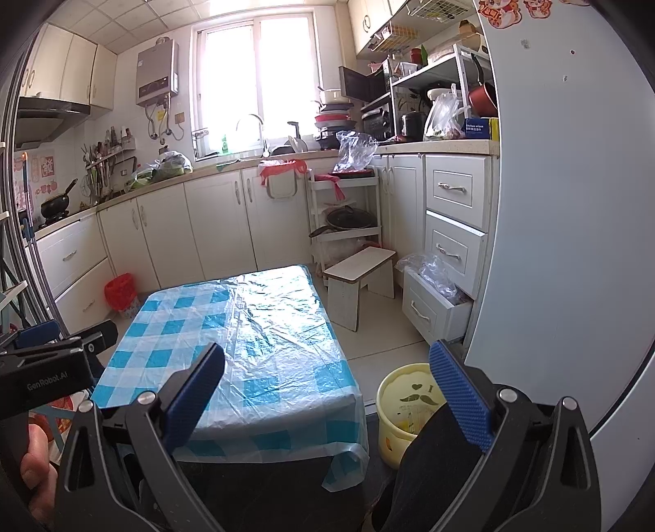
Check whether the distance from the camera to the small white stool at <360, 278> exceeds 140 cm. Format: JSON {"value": false}
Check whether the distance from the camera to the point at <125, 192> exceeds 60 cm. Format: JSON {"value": true}
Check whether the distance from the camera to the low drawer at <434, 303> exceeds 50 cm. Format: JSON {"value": true}
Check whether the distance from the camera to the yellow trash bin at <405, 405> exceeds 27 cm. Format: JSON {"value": true}
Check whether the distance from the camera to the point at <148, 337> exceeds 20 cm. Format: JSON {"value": true}
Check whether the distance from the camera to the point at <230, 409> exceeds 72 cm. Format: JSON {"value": false}
